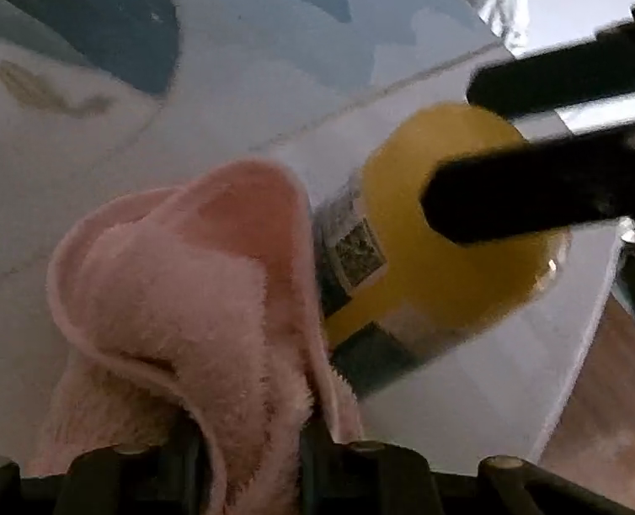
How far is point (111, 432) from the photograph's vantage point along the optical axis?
0.443 ft

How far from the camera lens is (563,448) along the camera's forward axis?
1564 mm

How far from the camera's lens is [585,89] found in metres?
0.17

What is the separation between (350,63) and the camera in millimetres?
359

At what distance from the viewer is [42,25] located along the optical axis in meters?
0.24

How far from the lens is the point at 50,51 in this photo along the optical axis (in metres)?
0.24

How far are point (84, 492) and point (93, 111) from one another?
189 millimetres

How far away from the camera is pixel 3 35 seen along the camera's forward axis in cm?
23.0

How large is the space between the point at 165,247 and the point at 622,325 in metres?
2.22

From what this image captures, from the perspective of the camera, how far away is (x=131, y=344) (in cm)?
13.4

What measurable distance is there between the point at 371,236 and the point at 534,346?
0.672 ft

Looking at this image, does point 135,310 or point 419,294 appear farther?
point 419,294

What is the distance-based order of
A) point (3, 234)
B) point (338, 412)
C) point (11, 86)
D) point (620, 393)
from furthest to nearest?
point (620, 393), point (11, 86), point (3, 234), point (338, 412)

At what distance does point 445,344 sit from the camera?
170 millimetres

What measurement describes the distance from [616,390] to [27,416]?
2.01m

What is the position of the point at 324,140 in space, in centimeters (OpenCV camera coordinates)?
(0.4, -5.7, 30.7)

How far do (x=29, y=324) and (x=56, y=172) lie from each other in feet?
0.20

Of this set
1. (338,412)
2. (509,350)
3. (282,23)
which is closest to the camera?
(338,412)

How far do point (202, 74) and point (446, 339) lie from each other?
0.18 m

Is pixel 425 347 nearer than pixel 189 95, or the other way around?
pixel 425 347

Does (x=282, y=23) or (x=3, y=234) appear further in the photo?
(x=282, y=23)

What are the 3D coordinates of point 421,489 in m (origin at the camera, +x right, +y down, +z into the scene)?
(0.016, 0.033, 0.086)

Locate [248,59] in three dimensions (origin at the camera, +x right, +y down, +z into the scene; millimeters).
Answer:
(-34, -101, 308)
